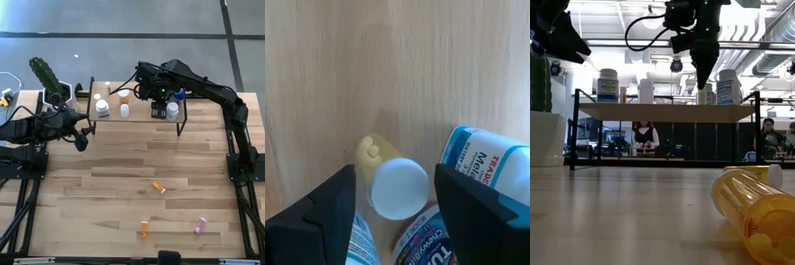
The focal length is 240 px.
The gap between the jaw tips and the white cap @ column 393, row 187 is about 0.012 metres.
